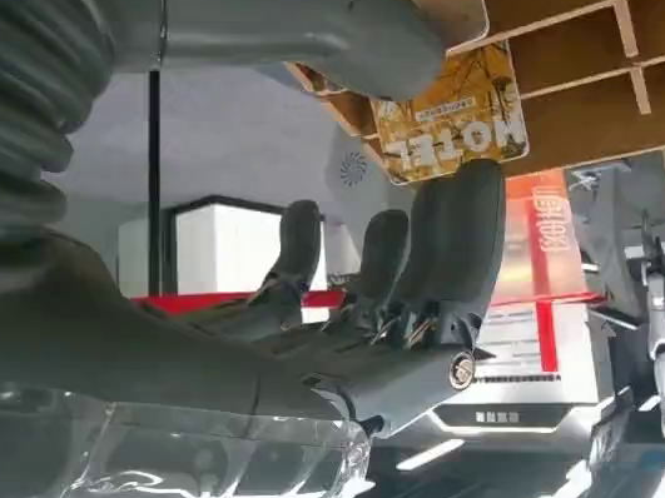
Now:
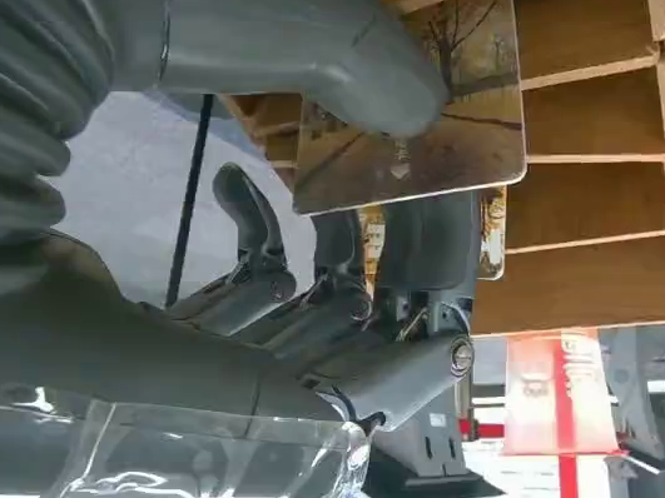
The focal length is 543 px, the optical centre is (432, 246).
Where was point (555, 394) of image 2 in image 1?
[530, 249]
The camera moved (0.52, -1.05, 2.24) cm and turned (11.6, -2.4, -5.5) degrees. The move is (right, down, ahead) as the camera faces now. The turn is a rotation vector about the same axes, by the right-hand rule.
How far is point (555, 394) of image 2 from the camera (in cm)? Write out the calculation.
In image 1: (530, 249)
Lens distortion: small
Corrected for the turn = (530, 249) rotated by (-11.6, 2.4, 5.5) degrees = (550, 372)
Parallax in y = 372 − 394 = -22 px
Pixels from centre = 372 − 246 = 126 px
Depth = (focal length × move down − pixels from centre × move ahead) / parallax = (543 × (-1.05) − 126 × 2.24) / (-22) = (-570.15 − 282.24) / (-22) = -852.39 / (-22) = 38.7 cm
